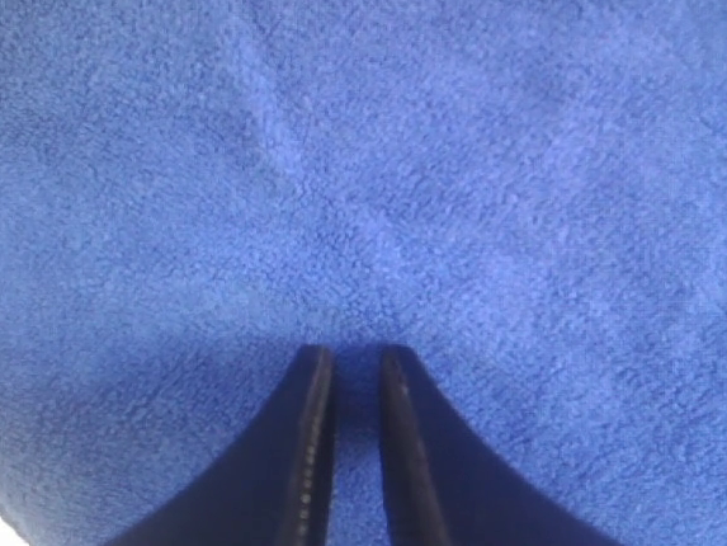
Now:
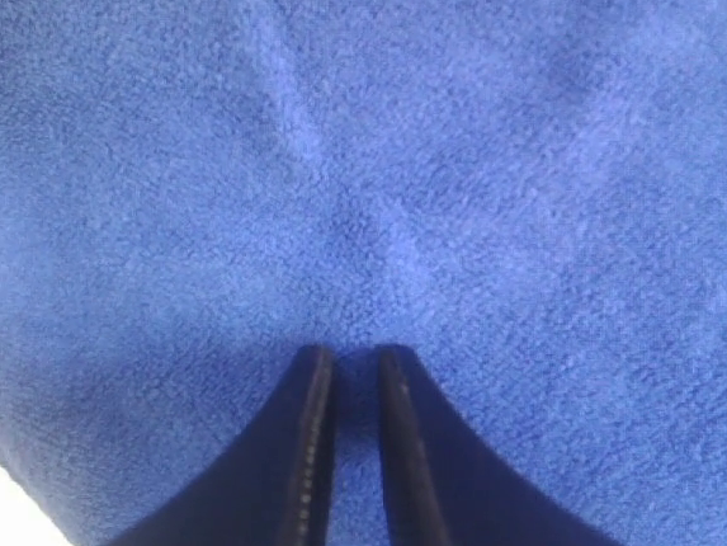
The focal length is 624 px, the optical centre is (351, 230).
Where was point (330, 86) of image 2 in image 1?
[311, 103]
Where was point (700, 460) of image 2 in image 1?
[685, 461]
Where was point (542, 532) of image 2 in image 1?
on the gripper
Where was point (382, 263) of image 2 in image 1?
[369, 271]
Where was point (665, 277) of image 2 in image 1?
[644, 279]
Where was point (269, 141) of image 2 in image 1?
[252, 157]
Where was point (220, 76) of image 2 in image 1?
[202, 96]
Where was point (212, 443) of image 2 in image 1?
[202, 458]
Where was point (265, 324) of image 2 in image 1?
[252, 334]
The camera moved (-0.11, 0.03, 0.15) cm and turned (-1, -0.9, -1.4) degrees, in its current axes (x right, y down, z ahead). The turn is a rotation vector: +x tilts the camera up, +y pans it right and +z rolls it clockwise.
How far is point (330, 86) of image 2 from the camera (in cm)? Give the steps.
Match in image 1: (311, 103)
Lens distortion: small
Without the rotation = (311, 103) rotated by (1, 0.9, 1.4) degrees = (324, 91)
Disparity in x = 324 - 330 = -6 px, too small to triangulate
Depth by eye: about 11.4 cm
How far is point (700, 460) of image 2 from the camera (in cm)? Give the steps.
Match in image 1: (685, 461)
Lens distortion: small
Without the rotation = (685, 461) rotated by (1, 0.9, 1.4) degrees = (690, 459)
Disparity in x = 690 - 700 = -10 px
Pixels from centre = 690 - 351 = 339 px
Depth = (focal length * move right - pixels from centre * move ahead) / disparity = (624 * (-0.11) - 339 * 0.15) / (-10) = (-68.64 - 50.85) / (-10) = -119.49 / (-10) = 11.9 cm
